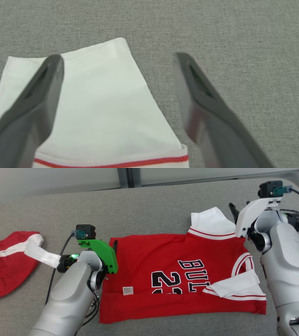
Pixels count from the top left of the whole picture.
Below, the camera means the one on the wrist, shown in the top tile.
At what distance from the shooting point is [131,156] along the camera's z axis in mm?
204

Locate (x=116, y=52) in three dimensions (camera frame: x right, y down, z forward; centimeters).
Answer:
(-3.0, -2.9, 24.9)

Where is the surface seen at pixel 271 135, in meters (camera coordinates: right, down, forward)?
(0.097, 0.040, 0.246)

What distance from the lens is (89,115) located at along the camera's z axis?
0.21 m

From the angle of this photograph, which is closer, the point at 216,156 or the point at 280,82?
the point at 216,156

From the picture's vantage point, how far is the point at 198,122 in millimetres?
87

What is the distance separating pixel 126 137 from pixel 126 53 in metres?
0.08

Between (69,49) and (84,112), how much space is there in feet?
0.23

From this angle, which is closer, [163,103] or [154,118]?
[154,118]

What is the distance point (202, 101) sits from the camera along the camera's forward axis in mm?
87

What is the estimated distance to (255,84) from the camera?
263mm

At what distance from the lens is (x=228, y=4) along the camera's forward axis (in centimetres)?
30.3

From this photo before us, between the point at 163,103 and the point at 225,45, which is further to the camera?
the point at 225,45

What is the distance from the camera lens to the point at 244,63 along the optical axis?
10.64 inches

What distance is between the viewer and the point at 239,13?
298mm

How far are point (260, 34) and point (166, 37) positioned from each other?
0.311ft

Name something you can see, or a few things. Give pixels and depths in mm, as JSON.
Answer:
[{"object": "white sleeve", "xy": [96, 102], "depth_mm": 222}]

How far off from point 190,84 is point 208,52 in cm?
18.5
